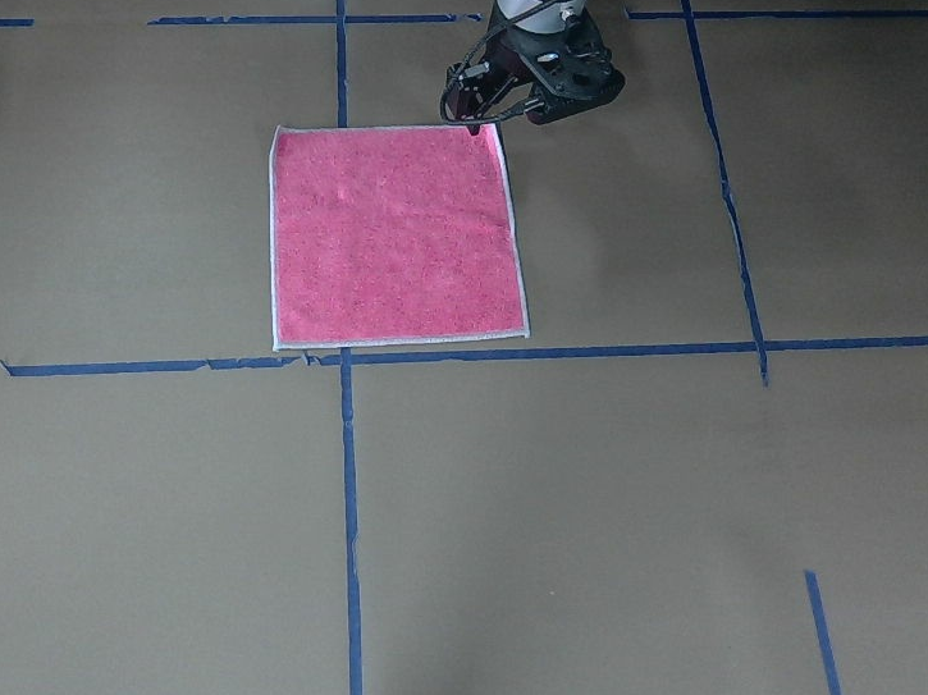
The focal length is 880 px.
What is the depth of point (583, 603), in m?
0.754
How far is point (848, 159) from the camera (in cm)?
95.3
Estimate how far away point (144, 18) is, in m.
0.982
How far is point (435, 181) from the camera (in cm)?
91.5
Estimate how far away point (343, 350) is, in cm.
83.6
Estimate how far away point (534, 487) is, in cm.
78.9
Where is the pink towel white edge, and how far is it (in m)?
(382, 236), 0.886 m
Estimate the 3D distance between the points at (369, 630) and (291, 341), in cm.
26.4
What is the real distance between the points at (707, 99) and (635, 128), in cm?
9.0
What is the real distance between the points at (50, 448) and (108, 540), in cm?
10.0
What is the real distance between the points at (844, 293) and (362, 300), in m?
0.480
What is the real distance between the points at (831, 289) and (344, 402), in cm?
49.7
